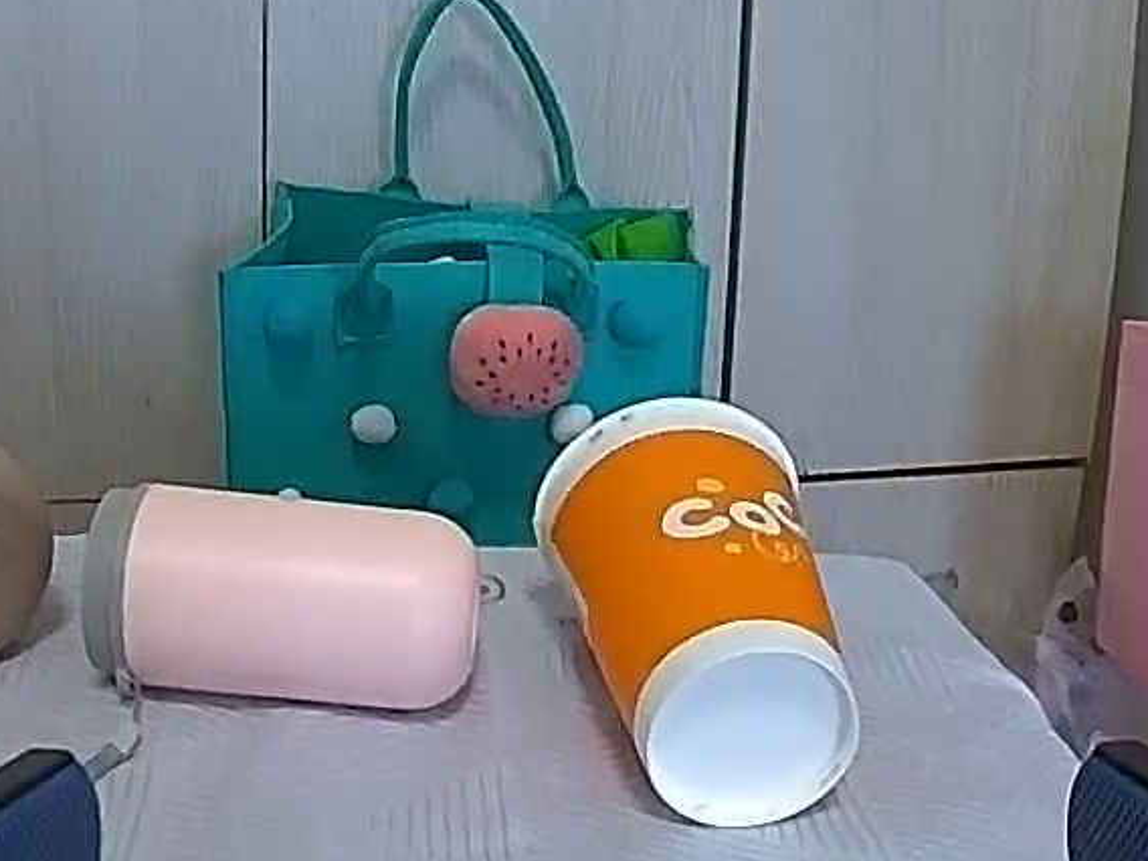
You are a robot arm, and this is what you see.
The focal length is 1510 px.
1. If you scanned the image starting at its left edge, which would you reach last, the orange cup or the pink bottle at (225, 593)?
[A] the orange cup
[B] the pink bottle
A
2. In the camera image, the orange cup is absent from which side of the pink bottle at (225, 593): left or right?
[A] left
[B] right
A
